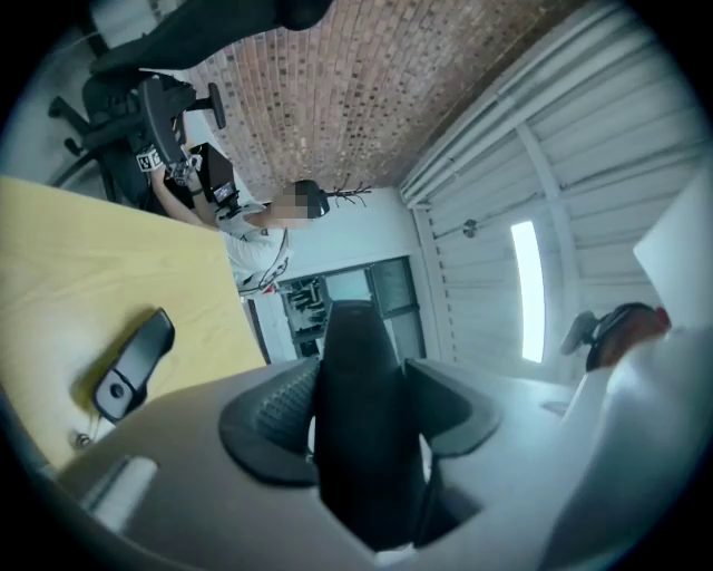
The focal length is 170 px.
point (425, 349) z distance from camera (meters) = 2.8
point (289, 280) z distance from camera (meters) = 2.3
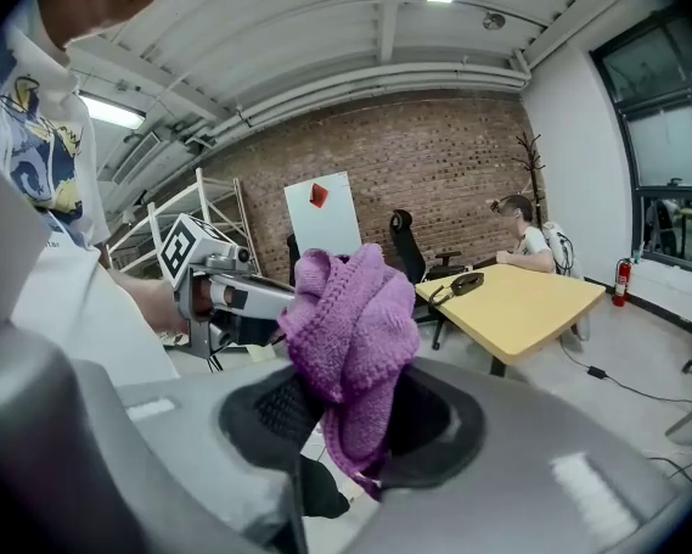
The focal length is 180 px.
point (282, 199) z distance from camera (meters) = 1.9
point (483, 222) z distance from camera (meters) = 1.8
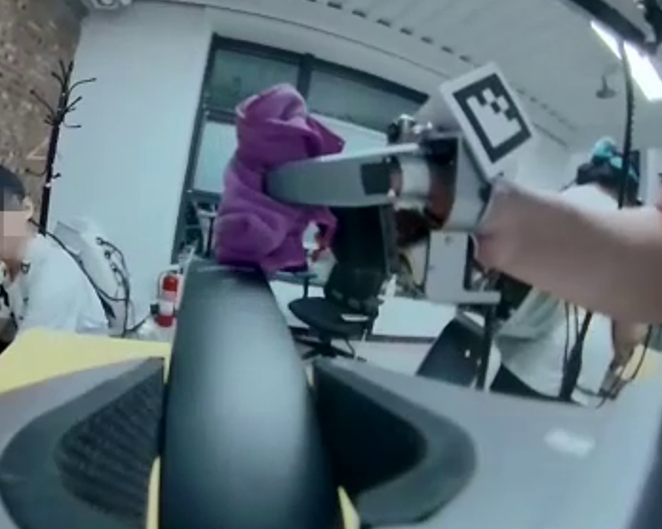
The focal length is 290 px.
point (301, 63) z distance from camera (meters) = 2.3
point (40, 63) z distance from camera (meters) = 0.9
